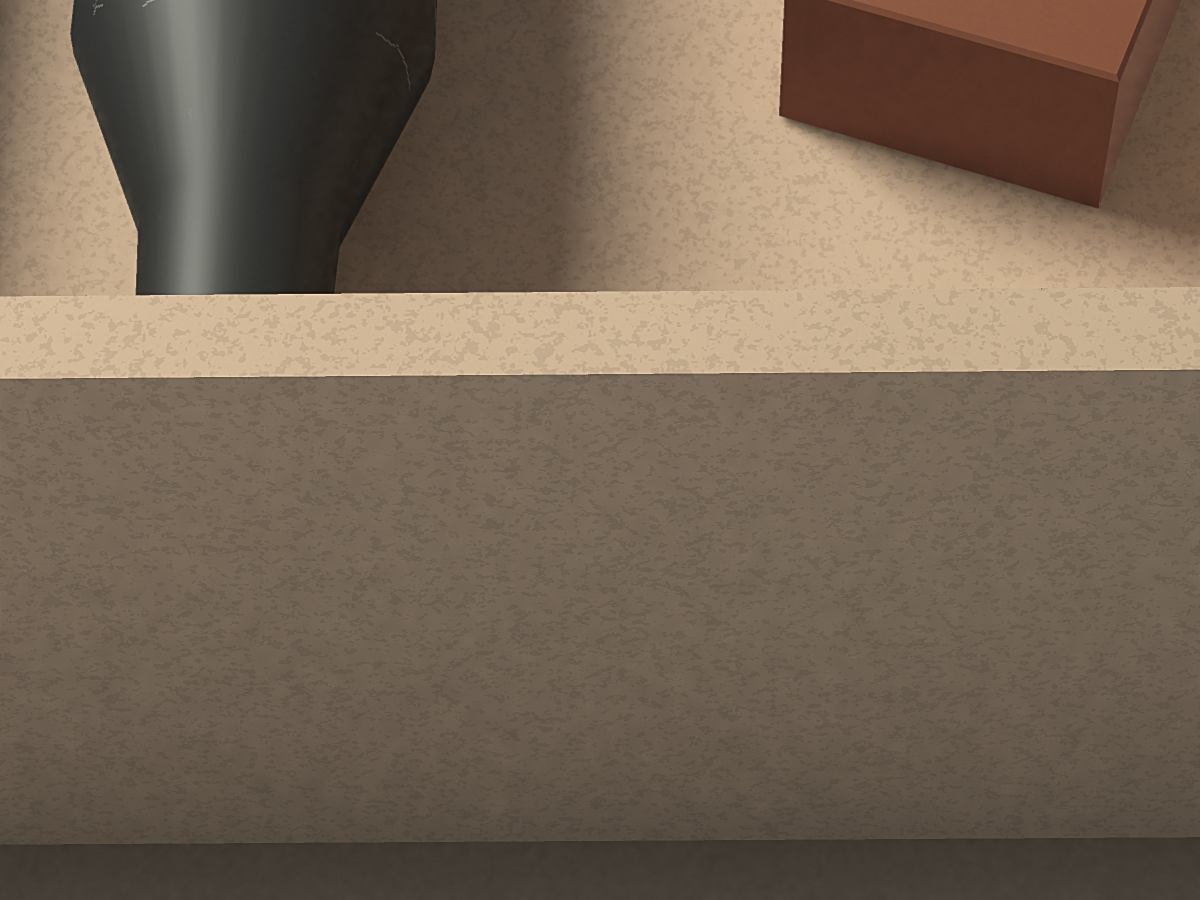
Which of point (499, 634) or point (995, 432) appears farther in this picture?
point (499, 634)

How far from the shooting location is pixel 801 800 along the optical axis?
516mm

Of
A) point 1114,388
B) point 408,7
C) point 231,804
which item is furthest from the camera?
point 408,7

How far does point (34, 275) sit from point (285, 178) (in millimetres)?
66

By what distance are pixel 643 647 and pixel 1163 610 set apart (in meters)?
0.071

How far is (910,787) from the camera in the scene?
0.512 metres

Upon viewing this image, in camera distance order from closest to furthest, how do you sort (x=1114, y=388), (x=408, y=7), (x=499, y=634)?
(x=1114, y=388) < (x=499, y=634) < (x=408, y=7)

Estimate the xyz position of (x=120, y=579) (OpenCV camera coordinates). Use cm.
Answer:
(-6.4, 1.7, 46.6)

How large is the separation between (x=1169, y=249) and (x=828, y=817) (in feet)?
0.414

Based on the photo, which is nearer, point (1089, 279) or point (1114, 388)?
point (1114, 388)

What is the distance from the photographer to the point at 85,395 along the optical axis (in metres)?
0.431

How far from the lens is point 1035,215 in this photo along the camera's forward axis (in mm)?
590

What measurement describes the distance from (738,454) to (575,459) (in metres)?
0.021

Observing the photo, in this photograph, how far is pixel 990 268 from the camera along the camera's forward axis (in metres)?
0.583

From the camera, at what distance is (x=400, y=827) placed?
52.2 cm

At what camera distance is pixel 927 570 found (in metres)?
0.464

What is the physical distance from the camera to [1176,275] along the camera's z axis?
1.910ft

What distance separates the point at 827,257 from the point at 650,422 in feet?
0.510

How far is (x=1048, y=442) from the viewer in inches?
17.30

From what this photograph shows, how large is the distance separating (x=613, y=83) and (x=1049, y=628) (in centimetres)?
16.9

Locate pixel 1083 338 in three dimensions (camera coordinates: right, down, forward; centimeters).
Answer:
(6.0, -1.4, 42.9)

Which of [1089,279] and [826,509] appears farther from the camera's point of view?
[1089,279]

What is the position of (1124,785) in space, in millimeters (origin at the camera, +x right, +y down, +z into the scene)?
(77, 49, 512)
